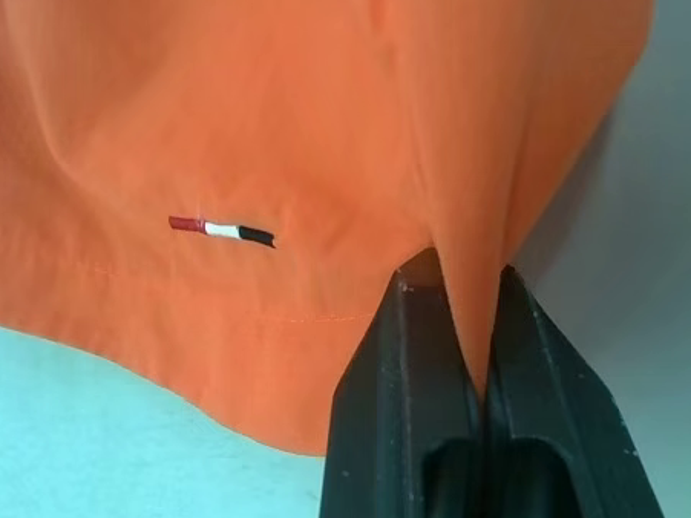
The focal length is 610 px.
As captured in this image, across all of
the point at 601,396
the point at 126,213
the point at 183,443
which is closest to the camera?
the point at 601,396

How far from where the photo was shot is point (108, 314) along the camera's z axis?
16.2cm

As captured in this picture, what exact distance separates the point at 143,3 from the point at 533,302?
0.100 m

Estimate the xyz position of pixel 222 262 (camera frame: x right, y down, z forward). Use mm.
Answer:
(-25, 1, 128)

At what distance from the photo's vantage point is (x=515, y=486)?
0.209ft

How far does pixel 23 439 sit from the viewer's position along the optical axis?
220 mm

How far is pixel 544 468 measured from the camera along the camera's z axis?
6.1 centimetres

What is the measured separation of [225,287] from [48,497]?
0.135 metres

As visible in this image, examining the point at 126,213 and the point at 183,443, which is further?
the point at 183,443

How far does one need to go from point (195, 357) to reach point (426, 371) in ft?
0.293

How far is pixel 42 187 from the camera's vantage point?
16.6 cm

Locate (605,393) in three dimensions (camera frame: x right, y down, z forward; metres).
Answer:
(0.029, 0.015, 0.064)

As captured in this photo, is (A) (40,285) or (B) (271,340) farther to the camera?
(A) (40,285)

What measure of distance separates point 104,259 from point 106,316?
0.049ft

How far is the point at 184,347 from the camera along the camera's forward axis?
5.73 inches

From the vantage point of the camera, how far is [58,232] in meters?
0.166

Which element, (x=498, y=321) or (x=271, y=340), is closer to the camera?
(x=498, y=321)

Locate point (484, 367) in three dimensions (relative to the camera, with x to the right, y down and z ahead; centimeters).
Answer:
(1.6, 1.2, 6.8)

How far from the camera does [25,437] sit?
219mm

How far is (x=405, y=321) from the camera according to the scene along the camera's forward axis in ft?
0.231

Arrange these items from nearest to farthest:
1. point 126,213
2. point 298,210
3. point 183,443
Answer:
point 298,210 → point 126,213 → point 183,443

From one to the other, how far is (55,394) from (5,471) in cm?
4.3
